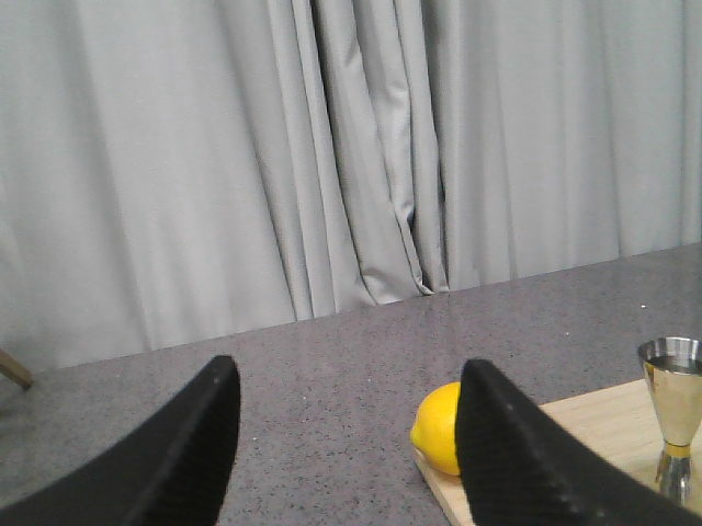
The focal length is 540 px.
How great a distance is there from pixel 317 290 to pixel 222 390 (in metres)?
0.666

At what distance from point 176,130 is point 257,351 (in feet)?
0.964

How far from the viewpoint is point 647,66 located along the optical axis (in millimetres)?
810

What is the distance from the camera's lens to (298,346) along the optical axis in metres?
0.687

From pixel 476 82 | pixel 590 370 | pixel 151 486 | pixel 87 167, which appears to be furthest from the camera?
pixel 476 82

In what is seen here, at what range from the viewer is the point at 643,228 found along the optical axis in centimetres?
88.0

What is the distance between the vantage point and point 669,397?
319 mm

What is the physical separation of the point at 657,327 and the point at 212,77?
0.606 meters

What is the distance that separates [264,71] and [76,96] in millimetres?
225

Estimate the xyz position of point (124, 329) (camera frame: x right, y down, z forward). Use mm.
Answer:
(-300, 116, 718)

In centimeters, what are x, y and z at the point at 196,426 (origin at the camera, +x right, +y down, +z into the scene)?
(-2.4, 2.9, 8.5)

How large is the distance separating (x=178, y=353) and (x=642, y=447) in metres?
0.533

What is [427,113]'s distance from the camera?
721 millimetres

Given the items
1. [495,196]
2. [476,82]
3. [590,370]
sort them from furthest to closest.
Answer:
[495,196], [476,82], [590,370]

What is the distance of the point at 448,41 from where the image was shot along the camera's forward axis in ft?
2.369

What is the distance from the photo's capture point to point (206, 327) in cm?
74.7

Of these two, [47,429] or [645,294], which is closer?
[47,429]

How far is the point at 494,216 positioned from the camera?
82.8 cm

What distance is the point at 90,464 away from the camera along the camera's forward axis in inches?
2.86

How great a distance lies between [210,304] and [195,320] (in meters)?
0.031

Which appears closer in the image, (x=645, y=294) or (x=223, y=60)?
(x=223, y=60)

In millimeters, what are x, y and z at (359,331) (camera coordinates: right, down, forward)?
(10, 119, 710)

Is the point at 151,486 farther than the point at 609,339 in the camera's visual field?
No
